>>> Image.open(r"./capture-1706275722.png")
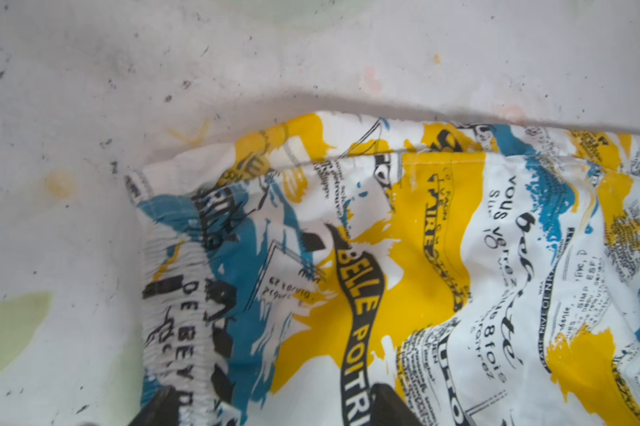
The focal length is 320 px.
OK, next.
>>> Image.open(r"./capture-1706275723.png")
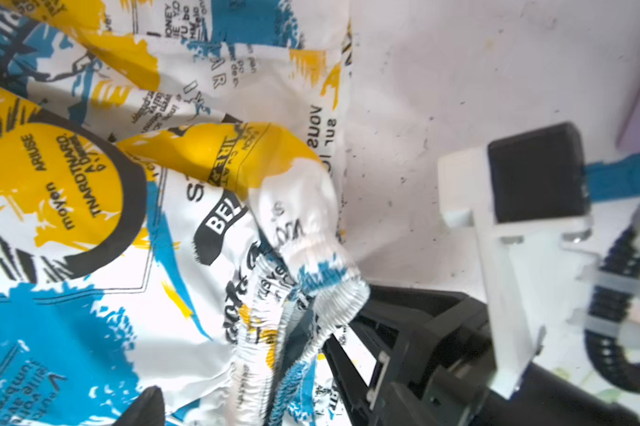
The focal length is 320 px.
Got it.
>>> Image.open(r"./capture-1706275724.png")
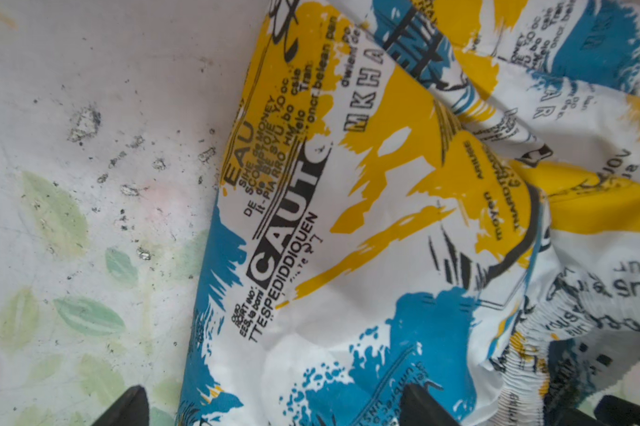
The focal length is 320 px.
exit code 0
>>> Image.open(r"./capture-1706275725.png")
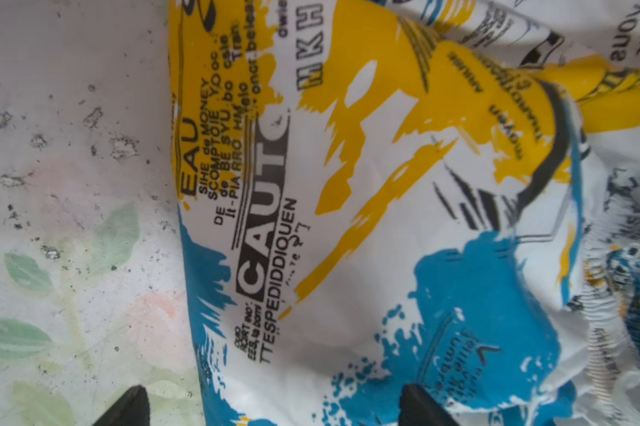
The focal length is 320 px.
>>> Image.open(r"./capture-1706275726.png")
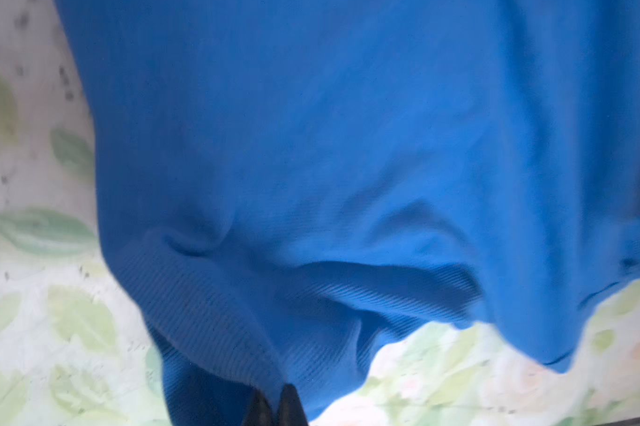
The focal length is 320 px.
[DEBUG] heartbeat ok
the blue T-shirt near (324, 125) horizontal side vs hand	right
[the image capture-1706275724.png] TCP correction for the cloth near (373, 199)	right 3.8 cm; up 4.2 cm
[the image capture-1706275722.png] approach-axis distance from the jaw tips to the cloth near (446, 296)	7.1 cm
